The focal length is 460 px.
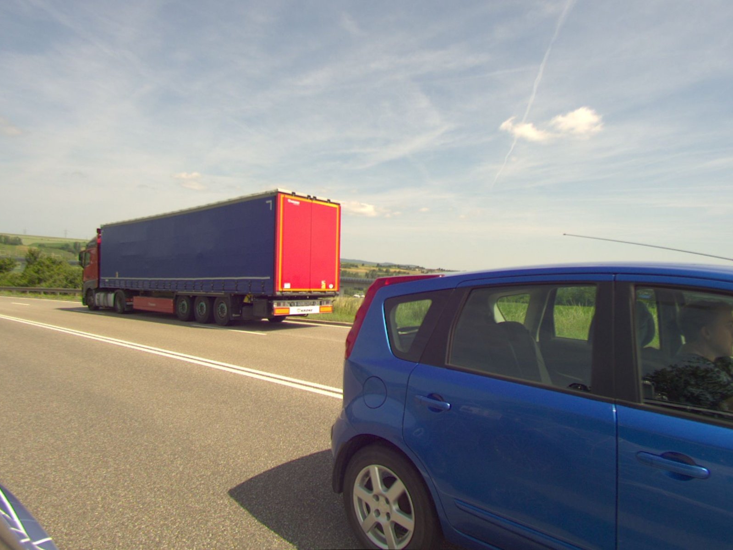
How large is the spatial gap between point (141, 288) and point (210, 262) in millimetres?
5376

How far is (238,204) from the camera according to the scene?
14227 millimetres

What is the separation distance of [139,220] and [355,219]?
11.1 meters

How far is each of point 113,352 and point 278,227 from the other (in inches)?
205

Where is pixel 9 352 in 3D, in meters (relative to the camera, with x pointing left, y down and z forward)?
(7.56, 1.59, 9.69)

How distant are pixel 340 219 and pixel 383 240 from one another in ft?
6.37

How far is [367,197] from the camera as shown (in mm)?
12847

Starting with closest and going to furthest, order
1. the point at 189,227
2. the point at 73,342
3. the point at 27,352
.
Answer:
the point at 27,352 → the point at 73,342 → the point at 189,227

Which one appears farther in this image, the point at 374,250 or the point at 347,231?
the point at 374,250

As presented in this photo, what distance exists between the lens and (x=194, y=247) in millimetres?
15922

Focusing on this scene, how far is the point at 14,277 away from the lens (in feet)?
180

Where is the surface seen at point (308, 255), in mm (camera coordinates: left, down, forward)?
(1519, -511, 11961)

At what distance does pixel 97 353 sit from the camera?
9.42 metres

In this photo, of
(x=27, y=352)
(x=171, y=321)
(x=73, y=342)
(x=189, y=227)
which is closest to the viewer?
(x=27, y=352)

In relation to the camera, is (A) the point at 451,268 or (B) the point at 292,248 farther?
(B) the point at 292,248

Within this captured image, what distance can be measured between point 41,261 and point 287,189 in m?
46.5

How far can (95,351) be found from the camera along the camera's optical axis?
965 cm

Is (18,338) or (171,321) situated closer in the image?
(18,338)

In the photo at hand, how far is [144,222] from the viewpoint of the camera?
61.4 ft

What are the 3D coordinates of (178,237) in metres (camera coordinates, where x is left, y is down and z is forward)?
(6.86, -1.33, 16.70)

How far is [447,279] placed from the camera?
2.62m

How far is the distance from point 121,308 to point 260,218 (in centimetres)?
1055

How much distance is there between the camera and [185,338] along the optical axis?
1208 centimetres
